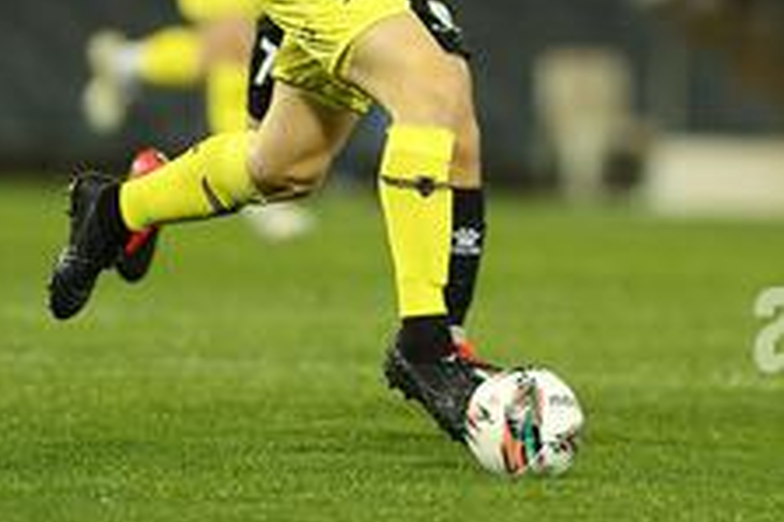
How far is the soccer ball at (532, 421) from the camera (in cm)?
981.2
